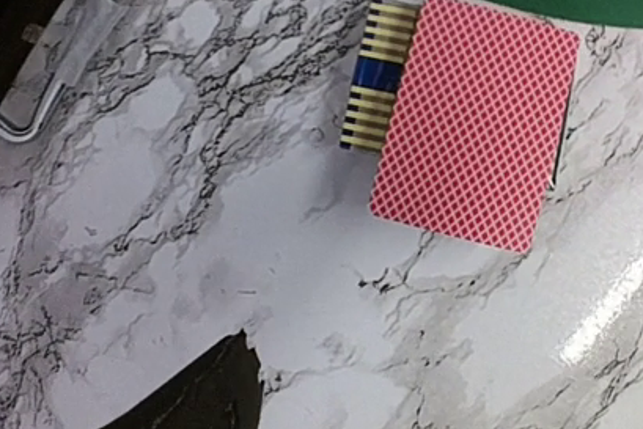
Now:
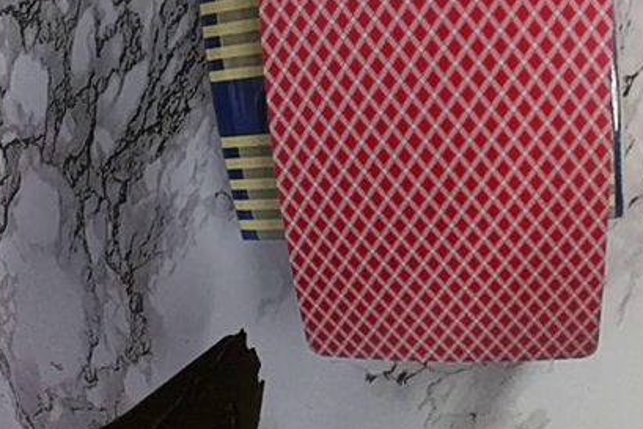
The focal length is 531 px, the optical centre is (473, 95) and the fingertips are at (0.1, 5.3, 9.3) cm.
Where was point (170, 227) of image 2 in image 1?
[268, 142]
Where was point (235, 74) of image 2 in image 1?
[375, 55]
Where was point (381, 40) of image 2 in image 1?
[463, 60]
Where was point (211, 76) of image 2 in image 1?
[361, 52]
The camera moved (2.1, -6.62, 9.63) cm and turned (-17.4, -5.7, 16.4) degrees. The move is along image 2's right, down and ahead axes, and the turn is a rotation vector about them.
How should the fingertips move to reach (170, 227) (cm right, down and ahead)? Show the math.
Match in image 1: (268, 142)
Lens distortion: significant, but it mostly cancels in the depth
Corrected for the turn = (268, 142) rotated by (17.4, 5.7, -16.4) degrees = (324, 30)
Parallax in y = 30 - 227 = -197 px
Pixels from centre = 30 - 95 = -65 px
Depth = (focal length * move down - pixels from centre * move ahead) / parallax = (531 * (-6.62) - (-65) * 9.63) / (-197) = (-3515.22 - (-625.95)) / (-197) = -2889.27 / (-197) = 14.7 cm
Right of the camera: about -9.7 cm
Down from the camera: about 4.2 cm
From the fingertips = (right, down, depth) - fingertips = (-9.7, 4.2, 14.7) - (0.1, 5.3, 9.3) = (-9.8, -1.1, 5.4) cm
Between the fingers? no
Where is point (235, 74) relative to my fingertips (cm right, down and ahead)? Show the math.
Match in image 1: (375, 55)
Lens distortion: significant, but it mostly cancels in the depth
Corrected for the turn = (375, 55) rotated by (17.4, 5.7, -16.4) degrees = (393, -88)
Parallax in y = -88 - 74 = -162 px
Pixels from centre = -88 - 95 = -183 px
Depth = (focal length * move down - pixels from centre * move ahead) / parallax = (531 * (-6.62) - (-183) * 9.63) / (-162) = (-3515.22 - (-1762.29)) / (-162) = -1752.93 / (-162) = 10.8 cm
Right of the camera: about -5.3 cm
Down from the camera: about -0.5 cm
From the fingertips = (right, down, depth) - fingertips = (-5.3, -0.5, 10.8) - (0.1, 5.3, 9.3) = (-5.4, -5.8, 1.5) cm
Between the fingers? no
